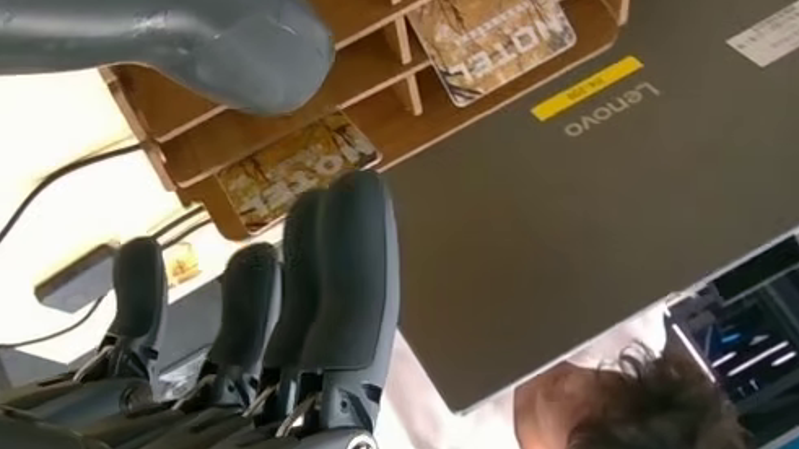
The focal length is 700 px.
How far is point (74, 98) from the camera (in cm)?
38.2
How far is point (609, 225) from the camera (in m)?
0.383
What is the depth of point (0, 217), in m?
0.439
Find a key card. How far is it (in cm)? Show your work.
Position in the image: (295, 171)
Edge pixels: (233, 205), (358, 130)
Span in the image = √((358 - 233)² + (205 - 130)²) = 146 px
Actual span ≈ 5.4 cm
Distance = focal length × actual span / span in the image = 700 × 5.4 / 146 = 25.9 cm
